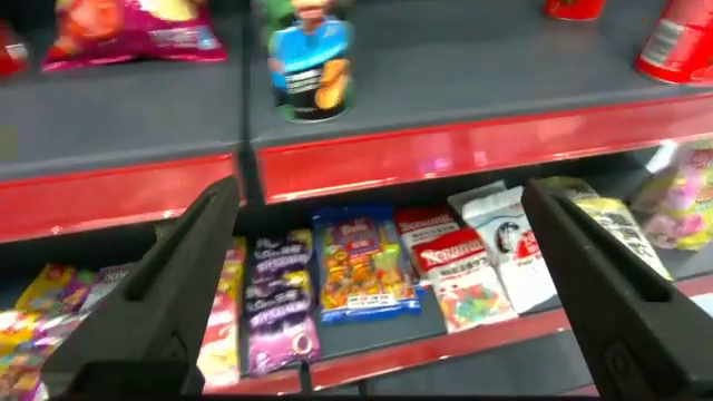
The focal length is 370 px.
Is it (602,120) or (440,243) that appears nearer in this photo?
(602,120)

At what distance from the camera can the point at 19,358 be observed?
1.823ft

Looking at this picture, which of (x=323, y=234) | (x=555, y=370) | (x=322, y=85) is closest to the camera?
(x=322, y=85)

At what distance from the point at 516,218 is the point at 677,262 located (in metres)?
0.328

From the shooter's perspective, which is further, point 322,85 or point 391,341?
point 391,341

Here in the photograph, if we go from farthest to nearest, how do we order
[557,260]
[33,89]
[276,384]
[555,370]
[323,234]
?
1. [555,370]
2. [323,234]
3. [276,384]
4. [33,89]
5. [557,260]

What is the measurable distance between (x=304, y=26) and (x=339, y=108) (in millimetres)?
65

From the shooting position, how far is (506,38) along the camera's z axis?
1.275 feet

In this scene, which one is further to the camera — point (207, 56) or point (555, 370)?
point (555, 370)

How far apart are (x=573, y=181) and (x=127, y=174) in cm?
84.8

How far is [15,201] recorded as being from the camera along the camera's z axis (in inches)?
9.41

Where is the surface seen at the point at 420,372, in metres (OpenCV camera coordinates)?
(0.162, 0.422, 0.932)

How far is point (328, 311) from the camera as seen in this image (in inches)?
22.98

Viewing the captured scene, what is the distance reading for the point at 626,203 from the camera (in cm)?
77.9

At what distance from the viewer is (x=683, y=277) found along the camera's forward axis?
0.680 m

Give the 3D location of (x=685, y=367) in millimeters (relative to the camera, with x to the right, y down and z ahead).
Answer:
(59, 28, 65)

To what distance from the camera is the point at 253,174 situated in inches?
10.47

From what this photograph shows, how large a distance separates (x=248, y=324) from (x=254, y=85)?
0.409 metres

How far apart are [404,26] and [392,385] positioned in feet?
2.703

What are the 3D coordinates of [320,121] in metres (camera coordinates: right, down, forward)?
(-0.028, -0.066, 0.273)

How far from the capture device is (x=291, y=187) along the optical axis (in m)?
0.267

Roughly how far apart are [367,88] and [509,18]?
0.855 feet

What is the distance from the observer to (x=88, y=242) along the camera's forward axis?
26.30 inches
